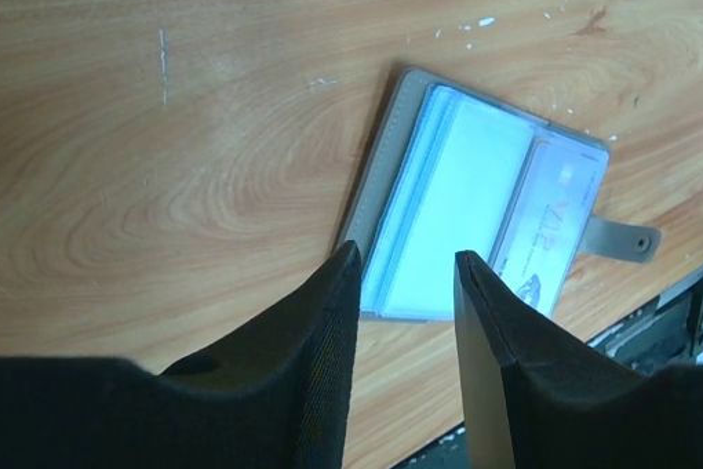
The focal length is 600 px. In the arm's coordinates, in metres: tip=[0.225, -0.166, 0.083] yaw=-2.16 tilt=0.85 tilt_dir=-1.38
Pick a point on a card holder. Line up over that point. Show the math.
Card holder: pixel (483, 177)
Where the gripper would land: (271, 174)
Gap right in the picture ≈ 0.091 m
Gap up in the picture ≈ -0.016 m
Picture right, in the arm's axes = (cos(yaw), sin(yaw)) = (cos(-2.16), sin(-2.16)) = (-0.556, -0.831)
Picture up, in the arm's axes = (-sin(yaw), cos(yaw)) = (0.831, -0.556)
Move = gap right · picture right + gap up · picture up = 0.091 · (-0.556, -0.831) + (-0.016) · (0.831, -0.556) = (-0.064, -0.067) m
Goal = tip + move = (0.225, -0.166) + (-0.064, -0.067) = (0.161, -0.233) m
Length of the move = √((-0.064)² + (-0.067)²) = 0.093 m
Lined up before the move (within 0.02 m)? 0.093 ≥ 0.02, so no
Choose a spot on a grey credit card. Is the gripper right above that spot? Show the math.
Grey credit card: pixel (547, 218)
Where the gripper would land: (271, 174)
Gap right in the picture ≈ 0.140 m
Gap up in the picture ≈ -0.047 m
Picture right, in the arm's axes = (cos(yaw), sin(yaw)) = (cos(-2.16), sin(-2.16)) = (-0.556, -0.831)
Picture up, in the arm's axes = (-sin(yaw), cos(yaw)) = (0.831, -0.556)
Move = gap right · picture right + gap up · picture up = 0.140 · (-0.556, -0.831) + (-0.047) · (0.831, -0.556) = (-0.117, -0.090) m
Goal = tip + move = (0.225, -0.166) + (-0.117, -0.090) = (0.108, -0.256) m
Length of the move = √((-0.117)² + (-0.090)²) = 0.148 m
Lined up (within 0.02 m)? 0.148 ≥ 0.02, so no
